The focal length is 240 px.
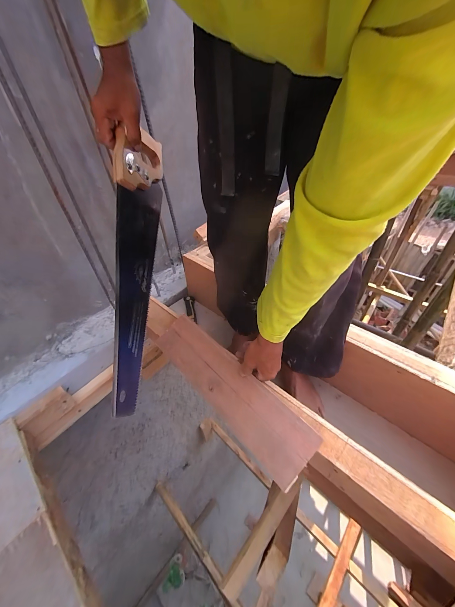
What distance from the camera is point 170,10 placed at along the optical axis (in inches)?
26.64

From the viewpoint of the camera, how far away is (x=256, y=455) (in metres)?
0.41

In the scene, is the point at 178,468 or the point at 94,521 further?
the point at 178,468

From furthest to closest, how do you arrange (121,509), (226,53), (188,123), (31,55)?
(121,509) > (188,123) > (31,55) > (226,53)

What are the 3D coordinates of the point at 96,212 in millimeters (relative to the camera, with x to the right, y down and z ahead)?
(-429, -297, 776)

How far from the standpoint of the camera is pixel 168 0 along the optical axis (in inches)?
26.11

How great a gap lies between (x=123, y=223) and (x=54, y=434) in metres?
0.73

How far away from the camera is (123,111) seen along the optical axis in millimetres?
397

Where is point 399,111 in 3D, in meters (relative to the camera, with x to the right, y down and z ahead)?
(0.108, -0.120, 0.148)

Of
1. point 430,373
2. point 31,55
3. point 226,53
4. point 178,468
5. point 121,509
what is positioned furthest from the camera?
point 178,468

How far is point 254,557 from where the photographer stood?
0.48 m

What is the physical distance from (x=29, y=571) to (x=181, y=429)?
1.15 metres

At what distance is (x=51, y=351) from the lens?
820mm

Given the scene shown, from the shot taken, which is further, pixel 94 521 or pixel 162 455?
pixel 162 455

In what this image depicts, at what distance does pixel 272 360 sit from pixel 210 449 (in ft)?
7.04

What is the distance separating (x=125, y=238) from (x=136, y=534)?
225.9 centimetres

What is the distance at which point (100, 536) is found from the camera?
1.34 metres

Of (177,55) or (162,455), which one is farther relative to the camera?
(162,455)

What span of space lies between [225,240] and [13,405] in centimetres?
77.7

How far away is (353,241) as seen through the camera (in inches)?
9.57

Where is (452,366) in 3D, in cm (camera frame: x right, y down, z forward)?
(48.4, 13.5, 50.9)

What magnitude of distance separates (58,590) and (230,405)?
0.45 m

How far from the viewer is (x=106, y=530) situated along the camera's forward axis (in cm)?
137.3
